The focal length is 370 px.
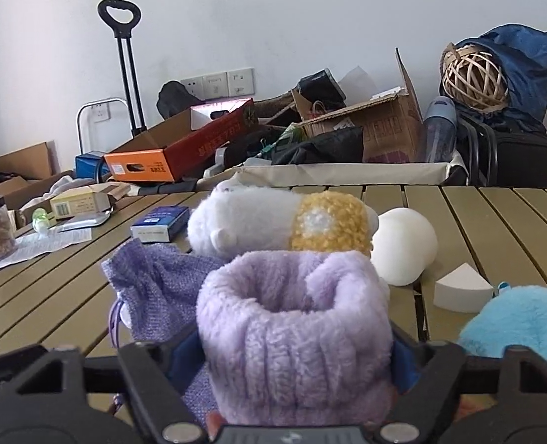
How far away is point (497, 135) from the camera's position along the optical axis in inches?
26.68

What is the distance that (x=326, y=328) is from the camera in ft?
0.33

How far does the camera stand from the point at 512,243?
32.6 centimetres

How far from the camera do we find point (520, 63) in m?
0.72

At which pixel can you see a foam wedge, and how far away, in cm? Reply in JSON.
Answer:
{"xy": [461, 289], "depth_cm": 23.5}

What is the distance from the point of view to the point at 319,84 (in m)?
0.92

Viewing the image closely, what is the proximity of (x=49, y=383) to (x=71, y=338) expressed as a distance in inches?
9.12

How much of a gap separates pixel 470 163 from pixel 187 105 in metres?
0.87

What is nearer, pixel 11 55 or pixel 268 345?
pixel 268 345

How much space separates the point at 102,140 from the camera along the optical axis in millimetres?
1352

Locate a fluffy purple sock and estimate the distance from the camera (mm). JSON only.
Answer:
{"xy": [292, 326], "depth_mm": 101}

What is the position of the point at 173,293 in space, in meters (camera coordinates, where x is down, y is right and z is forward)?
(0.039, -0.056, 0.199)

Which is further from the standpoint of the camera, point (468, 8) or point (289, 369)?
point (468, 8)

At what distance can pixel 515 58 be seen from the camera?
0.73 metres

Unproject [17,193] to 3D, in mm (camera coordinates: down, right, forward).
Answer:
(-116, -952, 1132)

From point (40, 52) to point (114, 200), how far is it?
1217mm

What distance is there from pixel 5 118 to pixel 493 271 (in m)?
2.02

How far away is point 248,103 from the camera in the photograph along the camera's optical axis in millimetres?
905

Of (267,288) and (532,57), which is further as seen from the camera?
(532,57)
